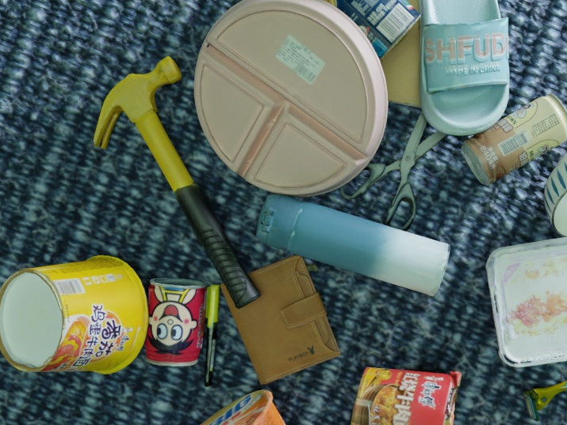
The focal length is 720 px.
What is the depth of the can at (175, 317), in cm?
84.0
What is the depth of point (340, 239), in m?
0.795
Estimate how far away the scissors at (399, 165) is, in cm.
84.6
